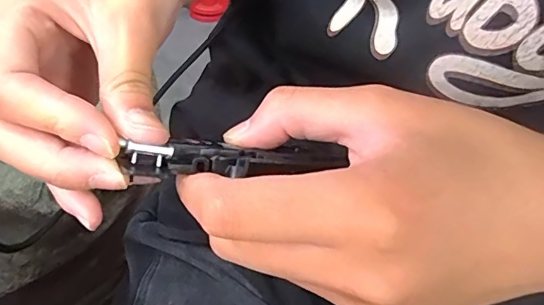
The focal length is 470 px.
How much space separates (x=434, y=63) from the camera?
228 millimetres

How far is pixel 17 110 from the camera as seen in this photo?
128 millimetres

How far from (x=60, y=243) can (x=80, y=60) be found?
1.324 ft

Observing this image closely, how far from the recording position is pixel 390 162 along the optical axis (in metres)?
0.136

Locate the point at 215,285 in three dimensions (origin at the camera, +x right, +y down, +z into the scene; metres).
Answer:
(-0.043, 0.094, 0.351)

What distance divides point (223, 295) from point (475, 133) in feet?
0.804

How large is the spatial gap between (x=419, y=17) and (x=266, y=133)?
0.117m

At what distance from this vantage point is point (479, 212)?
141mm

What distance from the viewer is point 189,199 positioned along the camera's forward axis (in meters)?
0.140

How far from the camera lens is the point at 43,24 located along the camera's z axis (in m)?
0.143

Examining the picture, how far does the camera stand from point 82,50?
0.176 m

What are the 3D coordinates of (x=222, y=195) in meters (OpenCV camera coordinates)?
(-0.015, 0.011, 0.132)

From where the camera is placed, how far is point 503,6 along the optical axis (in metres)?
0.202

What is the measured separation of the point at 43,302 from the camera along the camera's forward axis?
60.4 centimetres

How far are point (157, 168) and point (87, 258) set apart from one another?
51.7 centimetres

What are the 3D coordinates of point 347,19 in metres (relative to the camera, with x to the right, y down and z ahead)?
(0.040, -0.075, 0.262)
